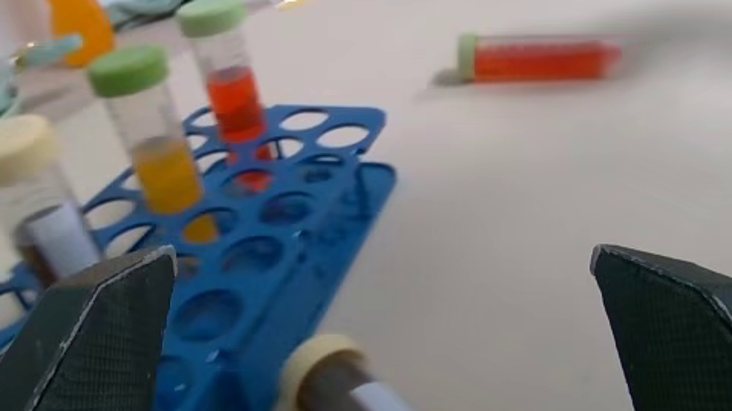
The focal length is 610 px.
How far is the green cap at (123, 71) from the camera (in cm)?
24.7
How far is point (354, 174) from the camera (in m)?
0.289
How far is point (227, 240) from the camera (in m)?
0.262
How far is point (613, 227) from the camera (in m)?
0.296
